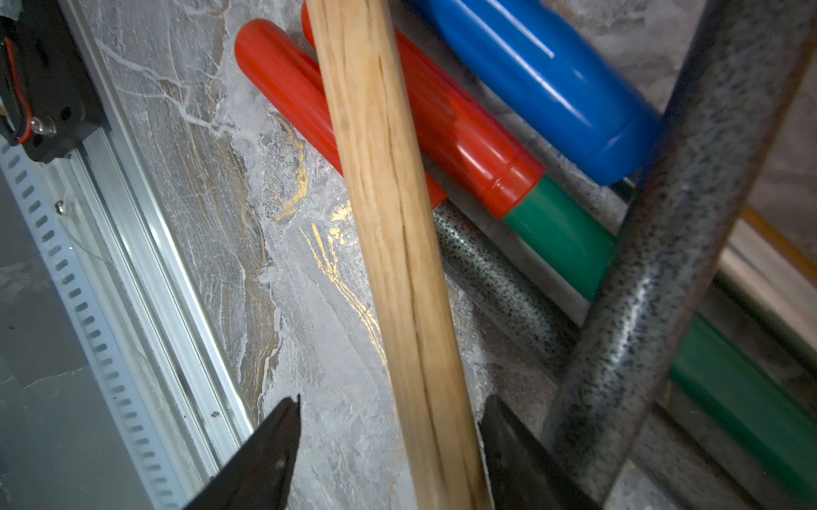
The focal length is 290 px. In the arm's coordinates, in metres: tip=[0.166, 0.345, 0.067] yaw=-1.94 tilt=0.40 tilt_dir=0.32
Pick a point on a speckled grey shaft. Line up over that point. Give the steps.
Speckled grey shaft: pixel (583, 429)
Going straight down, the gripper lands at: (394, 414)
Gap right in the picture ≈ 0.057 m
Gap up in the picture ≈ 0.005 m (as if seen from straight overhead; perspective puts the point's pixel below the landing spot)
Picture right, in the arm's axes = (cos(yaw), sin(yaw)) = (cos(-1.94), sin(-1.94)) = (-0.361, -0.933)
Picture up, in the arm's axes = (-sin(yaw), cos(yaw)) = (0.933, -0.361)
Move = gap right · picture right + gap up · picture up = 0.057 · (-0.361, -0.933) + 0.005 · (0.933, -0.361) = (-0.016, -0.055) m
Goal = tip + move = (0.166, 0.345) + (-0.016, -0.055) = (0.150, 0.290) m
Distance to move = √((-0.016)² + (-0.055)²) = 0.057 m
Lined up before the move (within 0.02 m)? 0.057 ≥ 0.02, so no
